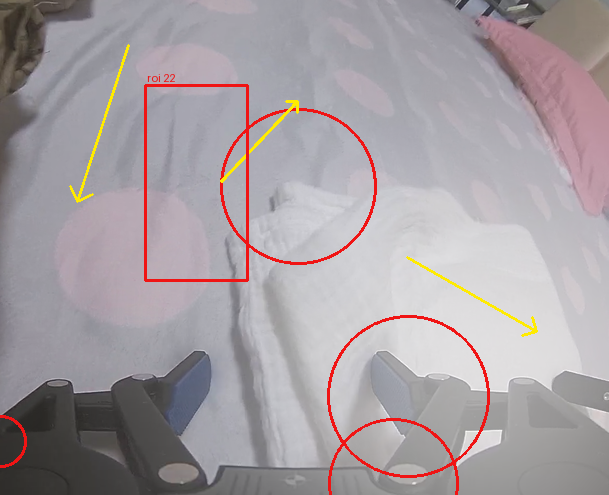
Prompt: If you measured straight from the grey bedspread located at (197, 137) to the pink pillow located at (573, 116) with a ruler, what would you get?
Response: 892 millimeters

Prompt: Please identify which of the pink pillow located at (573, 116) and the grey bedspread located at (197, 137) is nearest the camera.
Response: the grey bedspread

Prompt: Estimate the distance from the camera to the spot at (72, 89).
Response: 175 millimeters

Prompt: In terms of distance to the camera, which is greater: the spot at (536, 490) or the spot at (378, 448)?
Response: the spot at (378, 448)

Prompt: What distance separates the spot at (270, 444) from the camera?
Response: 134 millimeters

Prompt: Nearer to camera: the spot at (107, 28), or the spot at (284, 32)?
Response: the spot at (107, 28)

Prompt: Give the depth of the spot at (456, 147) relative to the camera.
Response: 389 millimeters

